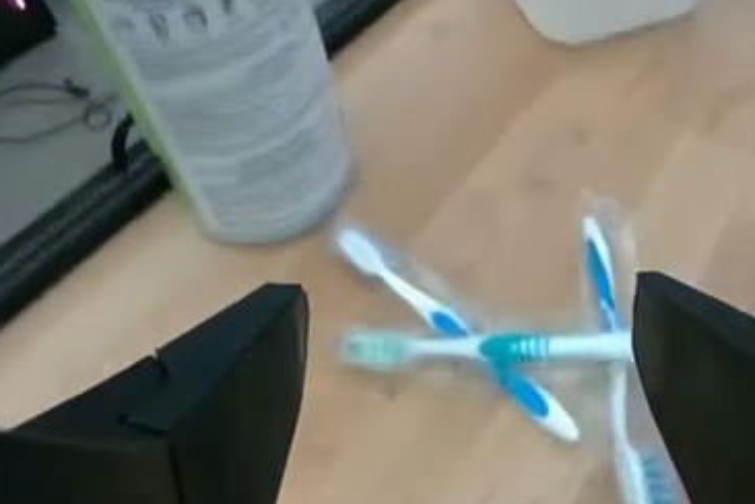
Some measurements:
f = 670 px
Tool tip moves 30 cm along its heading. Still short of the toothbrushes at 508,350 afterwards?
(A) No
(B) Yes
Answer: (A)
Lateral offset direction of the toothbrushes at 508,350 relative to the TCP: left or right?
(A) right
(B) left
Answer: (A)
